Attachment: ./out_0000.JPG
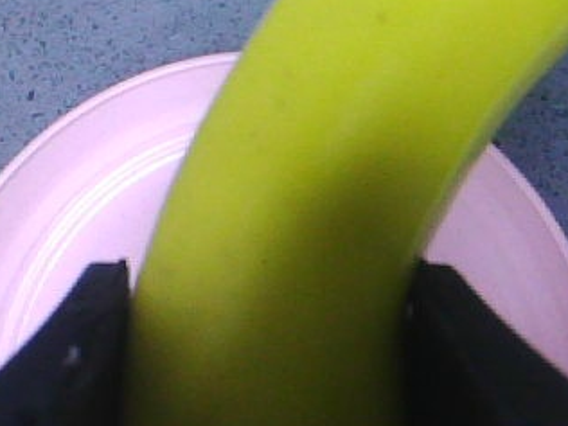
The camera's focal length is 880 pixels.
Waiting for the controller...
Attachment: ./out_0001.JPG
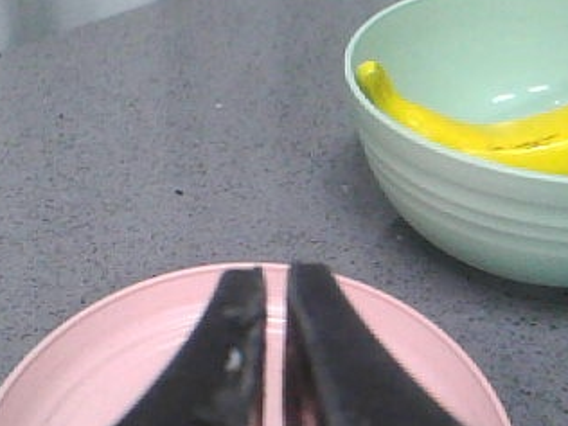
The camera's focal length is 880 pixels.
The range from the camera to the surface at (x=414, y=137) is 36.1 centimetres.
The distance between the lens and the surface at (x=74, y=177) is 50.3 centimetres.
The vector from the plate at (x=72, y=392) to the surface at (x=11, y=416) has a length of 2.6 centimetres.
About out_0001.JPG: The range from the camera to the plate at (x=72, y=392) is 36.7 centimetres.
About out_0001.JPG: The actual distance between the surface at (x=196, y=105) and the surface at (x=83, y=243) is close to 14.6 centimetres.
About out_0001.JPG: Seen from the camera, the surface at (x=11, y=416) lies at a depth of 34.9 centimetres.
